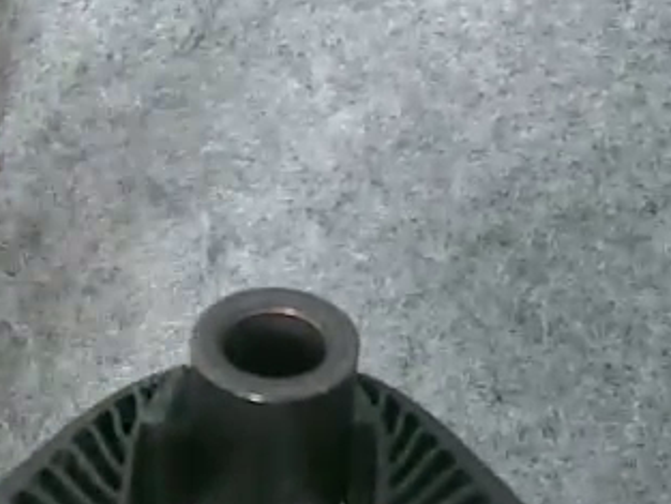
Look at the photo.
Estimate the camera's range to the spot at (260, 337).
approx. 4.9 in
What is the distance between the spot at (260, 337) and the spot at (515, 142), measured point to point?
approx. 5.4 in
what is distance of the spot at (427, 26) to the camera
approx. 10.4 in
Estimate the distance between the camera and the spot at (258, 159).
approx. 10.3 in
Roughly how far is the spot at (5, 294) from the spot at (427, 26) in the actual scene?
approx. 5.5 in
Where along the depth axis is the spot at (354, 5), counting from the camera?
approx. 10.7 in
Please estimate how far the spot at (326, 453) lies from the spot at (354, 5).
approx. 7.1 in
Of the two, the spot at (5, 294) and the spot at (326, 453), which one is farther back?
the spot at (5, 294)
